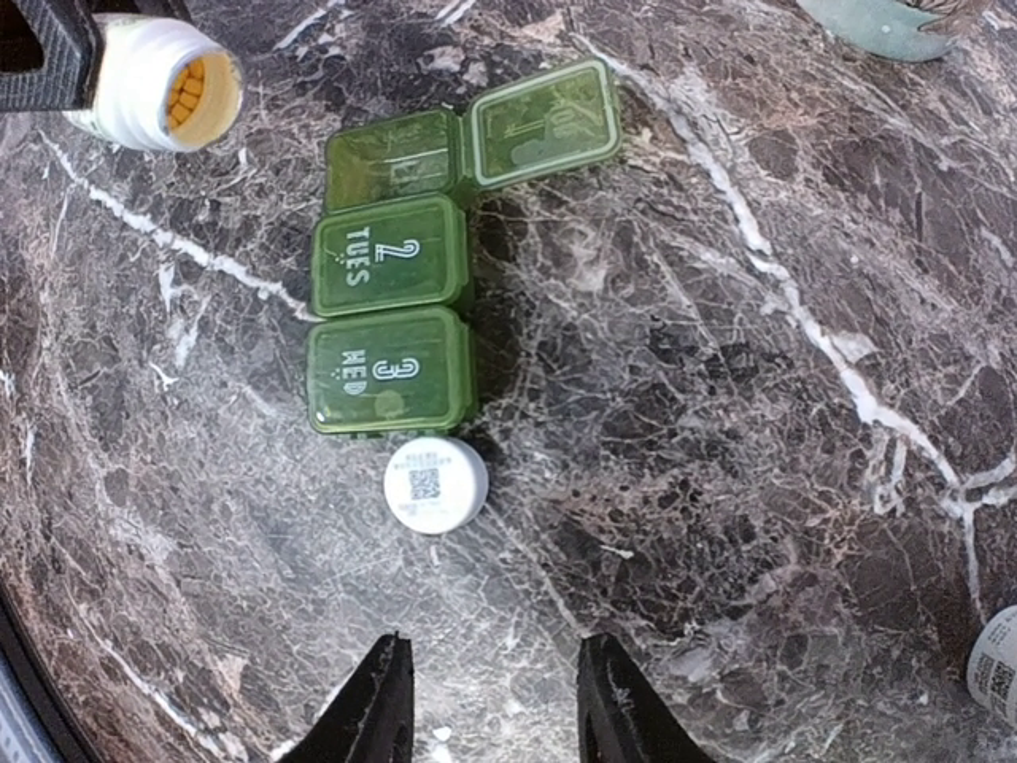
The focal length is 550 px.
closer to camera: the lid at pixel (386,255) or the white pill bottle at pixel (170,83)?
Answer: The white pill bottle.
